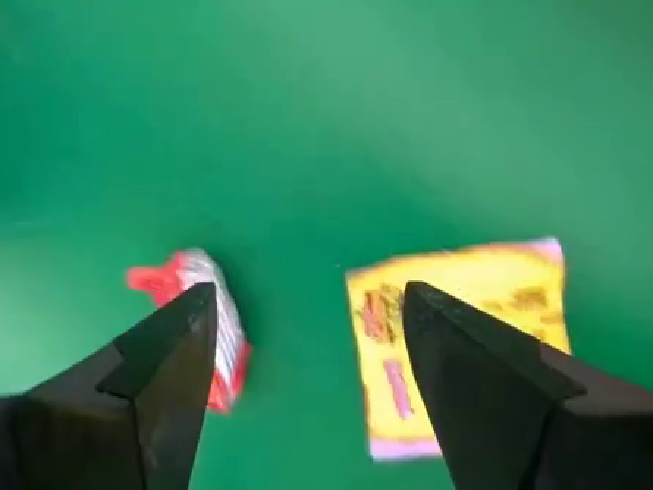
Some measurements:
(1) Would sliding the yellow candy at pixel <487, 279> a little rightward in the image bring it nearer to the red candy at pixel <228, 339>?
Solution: No.
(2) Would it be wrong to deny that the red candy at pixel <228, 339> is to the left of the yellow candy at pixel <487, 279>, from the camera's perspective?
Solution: Yes.
